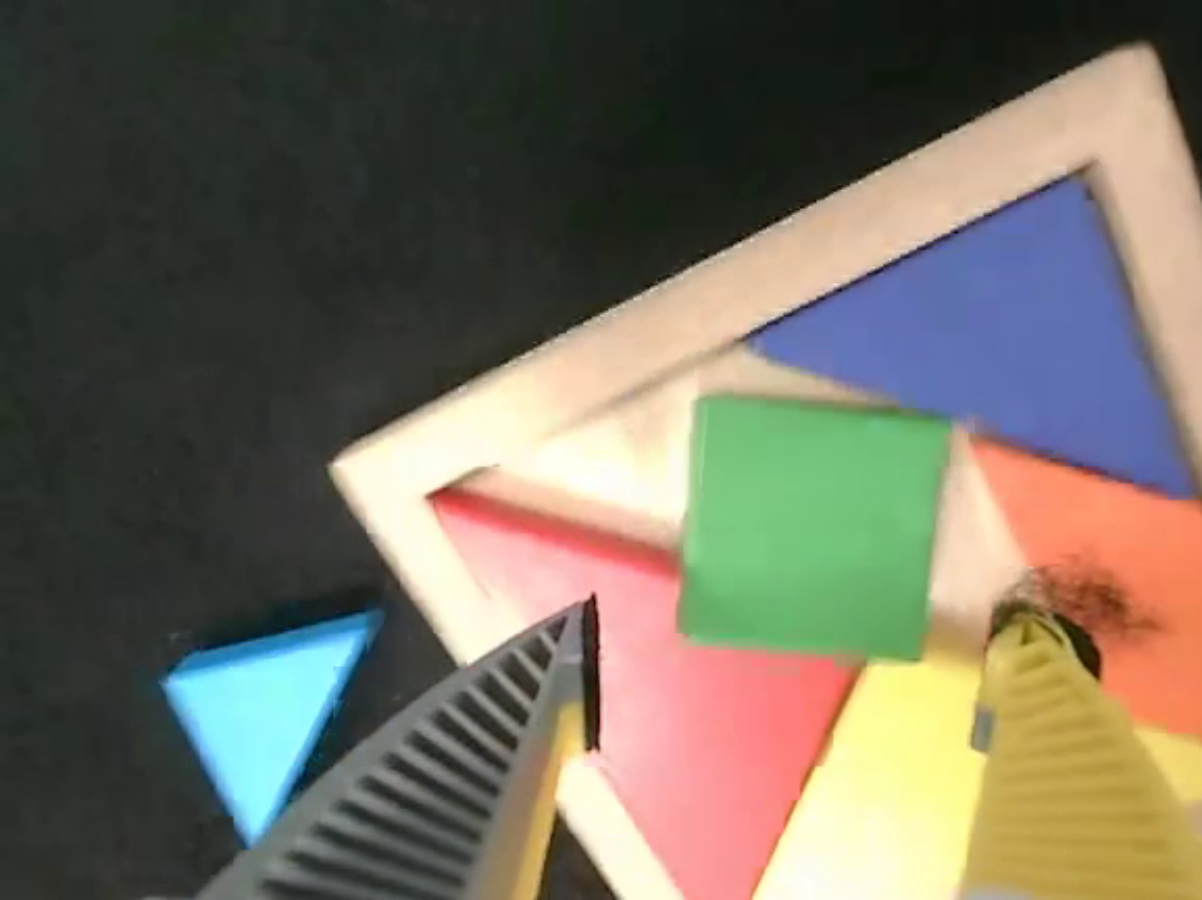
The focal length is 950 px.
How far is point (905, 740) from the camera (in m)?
0.15
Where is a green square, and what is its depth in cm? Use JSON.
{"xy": [813, 523], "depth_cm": 13.2}
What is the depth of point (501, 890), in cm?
8.9
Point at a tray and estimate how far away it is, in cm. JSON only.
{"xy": [523, 415], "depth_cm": 13.3}
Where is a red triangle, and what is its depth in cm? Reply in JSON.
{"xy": [690, 728], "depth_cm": 14.6}
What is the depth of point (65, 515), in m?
0.15
